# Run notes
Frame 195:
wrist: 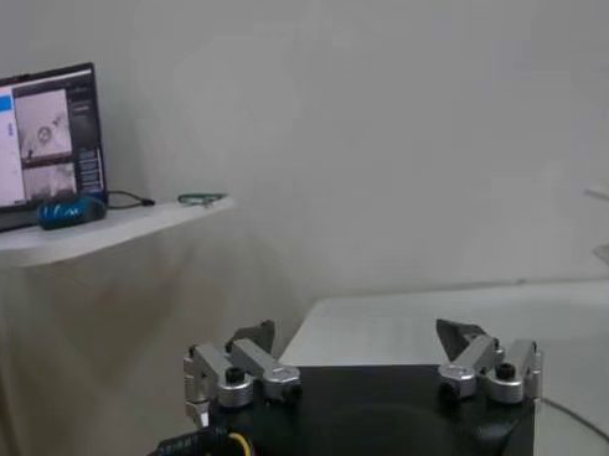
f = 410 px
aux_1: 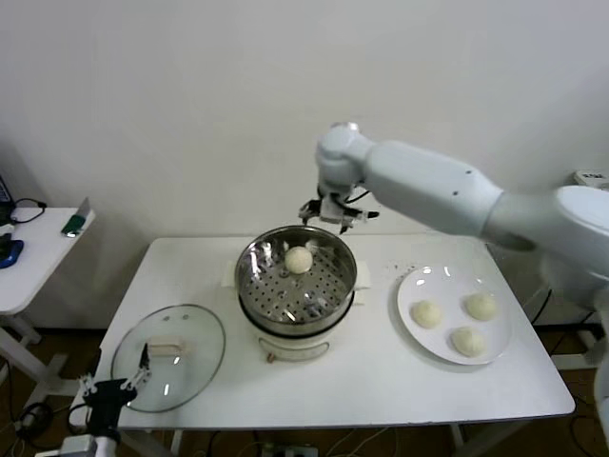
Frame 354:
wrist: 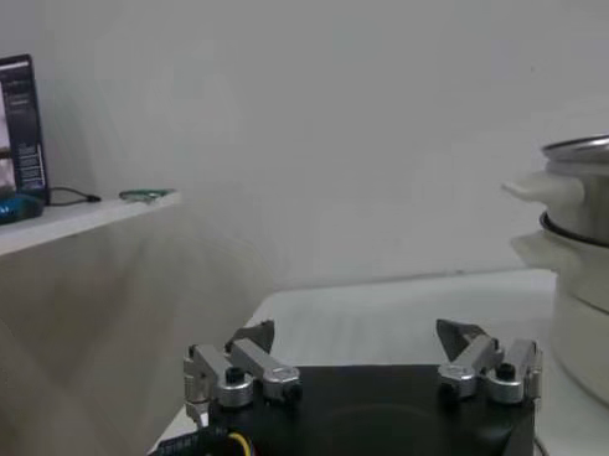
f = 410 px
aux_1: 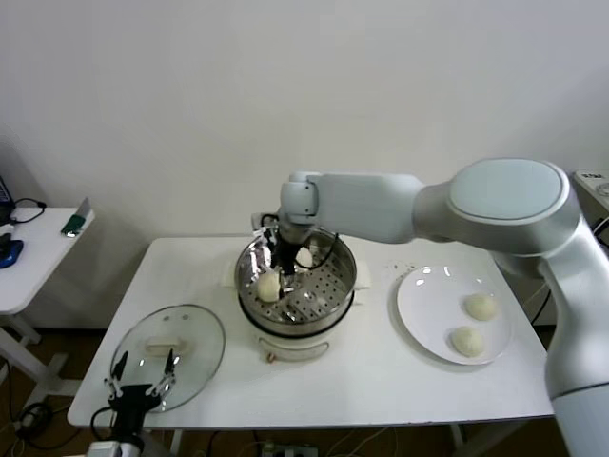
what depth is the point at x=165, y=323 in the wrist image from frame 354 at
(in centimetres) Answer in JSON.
{"value_cm": 85.1}
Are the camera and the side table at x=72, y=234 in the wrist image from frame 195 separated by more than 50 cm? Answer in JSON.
{"value": false}
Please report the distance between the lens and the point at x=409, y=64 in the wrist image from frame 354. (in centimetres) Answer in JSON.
{"value_cm": 65.1}
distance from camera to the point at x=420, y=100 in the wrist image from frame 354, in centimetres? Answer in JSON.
{"value_cm": 65.9}
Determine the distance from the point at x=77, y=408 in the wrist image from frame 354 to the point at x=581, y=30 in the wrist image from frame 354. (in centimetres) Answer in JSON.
{"value_cm": 121.8}
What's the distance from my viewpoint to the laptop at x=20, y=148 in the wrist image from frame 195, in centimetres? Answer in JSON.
{"value_cm": 79.1}
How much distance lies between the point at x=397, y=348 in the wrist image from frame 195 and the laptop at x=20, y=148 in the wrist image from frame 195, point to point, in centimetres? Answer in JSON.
{"value_cm": 76.2}
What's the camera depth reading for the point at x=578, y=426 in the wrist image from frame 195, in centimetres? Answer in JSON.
{"value_cm": 32.3}
